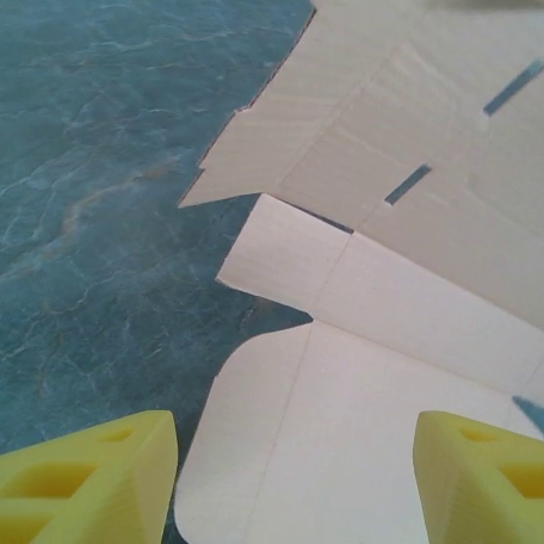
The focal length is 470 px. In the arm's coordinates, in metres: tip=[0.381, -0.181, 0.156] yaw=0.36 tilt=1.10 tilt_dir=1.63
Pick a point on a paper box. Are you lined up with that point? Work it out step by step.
Paper box: at (476, 121)
Going straight down, the gripper lands at: (131, 496)
Error right in the picture ≈ 0.057 m
Error up in the picture ≈ 0.100 m
Picture right, in the arm's axes = (cos(yaw), sin(yaw)) = (cos(0.36), sin(0.36)) = (0.936, 0.352)
Picture up, in the arm's axes = (-sin(yaw), cos(yaw)) = (-0.352, 0.936)
Move = error right × picture right + error up × picture up = 0.057 × (0.936, 0.352) + 0.100 × (-0.352, 0.936) = (0.018, 0.114) m
New position = tip + move = (0.381, -0.181) + (0.018, 0.114) = (0.399, -0.067) m
Length of the move = √(0.018² + 0.114²) = 0.115 m
Lined up (within 0.02 m)? 0.115 ≥ 0.02, so no
